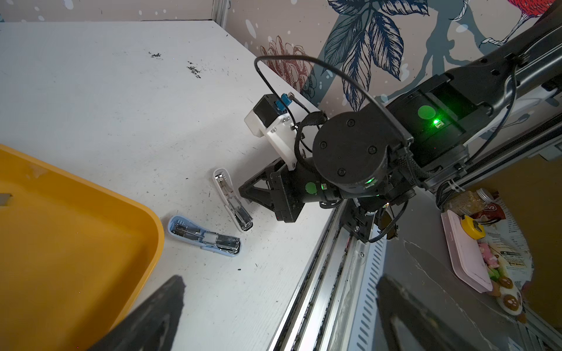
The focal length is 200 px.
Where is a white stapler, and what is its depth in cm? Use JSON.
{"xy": [226, 194], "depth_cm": 35.9}
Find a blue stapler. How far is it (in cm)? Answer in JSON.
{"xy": [203, 237], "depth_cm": 28.8}
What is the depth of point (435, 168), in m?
0.187
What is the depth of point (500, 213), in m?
0.601
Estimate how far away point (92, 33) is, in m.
0.450
